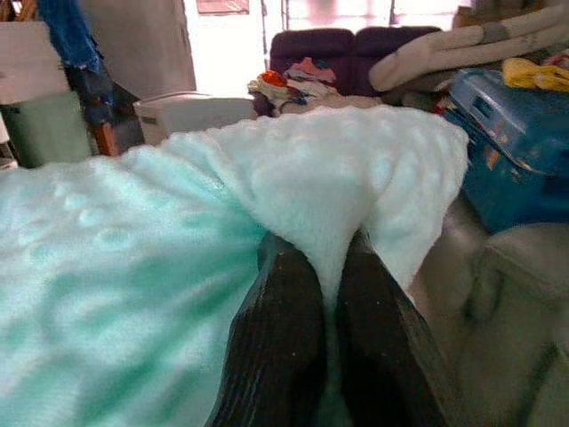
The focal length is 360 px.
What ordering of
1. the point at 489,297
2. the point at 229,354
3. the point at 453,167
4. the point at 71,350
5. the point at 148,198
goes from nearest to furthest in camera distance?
the point at 229,354
the point at 71,350
the point at 148,198
the point at 453,167
the point at 489,297

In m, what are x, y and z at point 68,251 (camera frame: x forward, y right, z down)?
(0.101, -0.060, 0.012)

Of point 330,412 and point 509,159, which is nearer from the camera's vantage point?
point 330,412

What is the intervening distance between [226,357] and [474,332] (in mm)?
948

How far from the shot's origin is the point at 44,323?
0.284 ft

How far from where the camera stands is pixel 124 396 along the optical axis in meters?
0.077

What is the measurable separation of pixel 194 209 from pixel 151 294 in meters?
0.027

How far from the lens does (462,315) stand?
2.839 feet

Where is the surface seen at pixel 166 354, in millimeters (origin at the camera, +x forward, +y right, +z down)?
(84, -27, 33)

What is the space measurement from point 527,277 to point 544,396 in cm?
18.5

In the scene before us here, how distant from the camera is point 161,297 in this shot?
9.2 cm

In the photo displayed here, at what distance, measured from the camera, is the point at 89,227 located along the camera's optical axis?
112 mm

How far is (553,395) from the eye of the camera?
56.0 centimetres

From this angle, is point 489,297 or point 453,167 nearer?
point 453,167

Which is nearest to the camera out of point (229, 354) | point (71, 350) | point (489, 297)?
point (229, 354)

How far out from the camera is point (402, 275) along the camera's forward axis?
0.120m

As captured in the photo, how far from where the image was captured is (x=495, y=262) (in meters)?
0.720

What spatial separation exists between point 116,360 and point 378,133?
10.6 cm

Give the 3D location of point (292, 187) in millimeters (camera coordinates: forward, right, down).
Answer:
(89, 2, -5)

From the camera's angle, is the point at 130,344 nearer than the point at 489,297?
Yes

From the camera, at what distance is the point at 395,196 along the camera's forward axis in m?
0.111

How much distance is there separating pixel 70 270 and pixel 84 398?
33 mm
